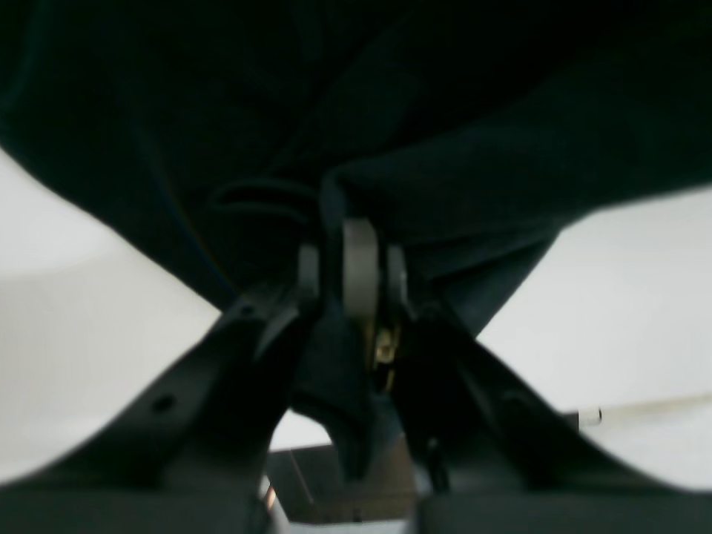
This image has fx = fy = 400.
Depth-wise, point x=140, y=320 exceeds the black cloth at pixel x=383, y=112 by 52 mm.
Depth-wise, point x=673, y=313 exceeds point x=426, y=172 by 25 mm.
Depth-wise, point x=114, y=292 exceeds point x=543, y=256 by 26 mm.
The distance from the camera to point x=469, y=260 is 134 mm.
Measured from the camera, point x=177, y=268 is 151 mm away.
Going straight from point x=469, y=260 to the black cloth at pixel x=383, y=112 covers 54 mm.
